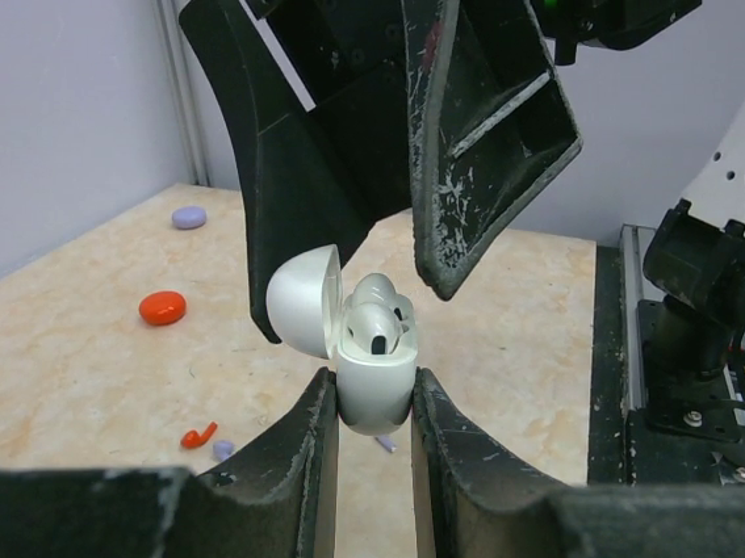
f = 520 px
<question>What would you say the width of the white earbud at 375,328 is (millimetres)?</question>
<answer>Width-wise, the white earbud at 375,328 comes in at 14 mm.</answer>
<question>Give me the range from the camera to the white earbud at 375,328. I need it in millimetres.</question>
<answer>The estimated depth of the white earbud at 375,328 from the camera is 122 mm.</answer>
